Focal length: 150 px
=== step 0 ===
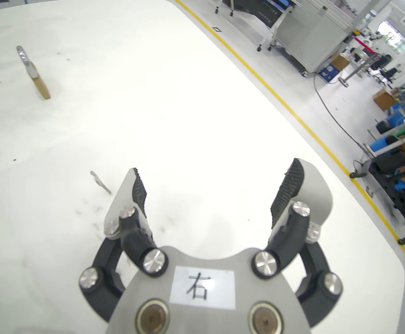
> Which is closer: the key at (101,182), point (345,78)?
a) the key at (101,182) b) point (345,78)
a) the key at (101,182)
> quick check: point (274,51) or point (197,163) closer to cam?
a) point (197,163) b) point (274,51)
a) point (197,163)
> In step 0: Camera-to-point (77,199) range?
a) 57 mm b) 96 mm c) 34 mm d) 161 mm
d) 161 mm
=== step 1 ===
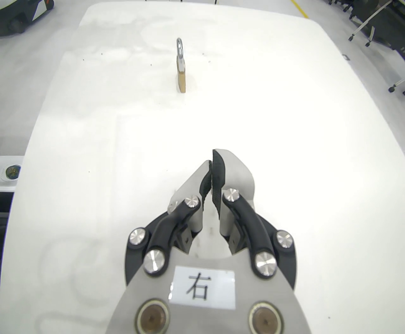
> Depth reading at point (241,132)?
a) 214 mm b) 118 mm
a) 214 mm
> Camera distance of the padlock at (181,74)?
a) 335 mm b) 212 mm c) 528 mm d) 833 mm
b) 212 mm
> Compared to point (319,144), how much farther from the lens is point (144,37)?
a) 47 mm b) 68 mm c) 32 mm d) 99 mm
b) 68 mm
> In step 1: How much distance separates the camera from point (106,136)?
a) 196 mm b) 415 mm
a) 196 mm
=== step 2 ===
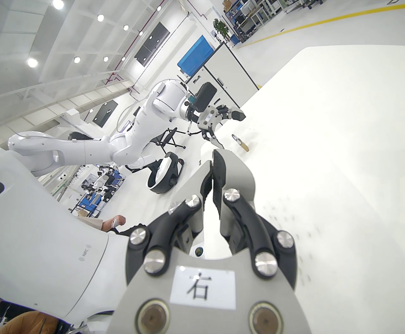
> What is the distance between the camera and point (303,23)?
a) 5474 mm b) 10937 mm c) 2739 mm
c) 2739 mm
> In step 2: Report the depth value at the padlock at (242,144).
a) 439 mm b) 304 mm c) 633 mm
a) 439 mm
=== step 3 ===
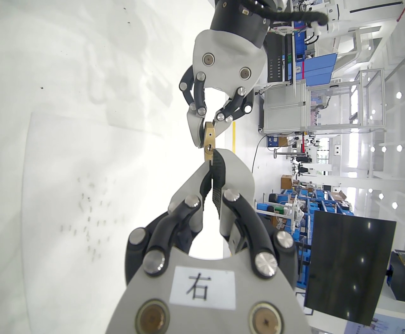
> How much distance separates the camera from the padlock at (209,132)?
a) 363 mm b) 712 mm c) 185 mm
c) 185 mm
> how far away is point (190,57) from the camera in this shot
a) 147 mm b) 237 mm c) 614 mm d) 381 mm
d) 381 mm
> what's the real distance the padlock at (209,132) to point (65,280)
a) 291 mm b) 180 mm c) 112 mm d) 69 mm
a) 291 mm
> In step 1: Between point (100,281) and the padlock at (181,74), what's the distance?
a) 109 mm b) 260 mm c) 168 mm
b) 260 mm
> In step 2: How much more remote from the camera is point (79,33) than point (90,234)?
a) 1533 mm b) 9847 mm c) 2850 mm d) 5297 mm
c) 2850 mm
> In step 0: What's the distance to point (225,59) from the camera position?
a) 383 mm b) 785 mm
a) 383 mm
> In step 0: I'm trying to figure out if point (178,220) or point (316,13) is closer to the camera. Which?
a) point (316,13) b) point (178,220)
b) point (178,220)
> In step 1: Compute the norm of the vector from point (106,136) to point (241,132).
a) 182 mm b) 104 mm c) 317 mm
a) 182 mm
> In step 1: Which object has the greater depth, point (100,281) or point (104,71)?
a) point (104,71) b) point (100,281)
a) point (104,71)
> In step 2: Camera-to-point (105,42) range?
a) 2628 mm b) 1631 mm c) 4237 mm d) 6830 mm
c) 4237 mm
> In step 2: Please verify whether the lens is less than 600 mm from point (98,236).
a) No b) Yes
b) Yes
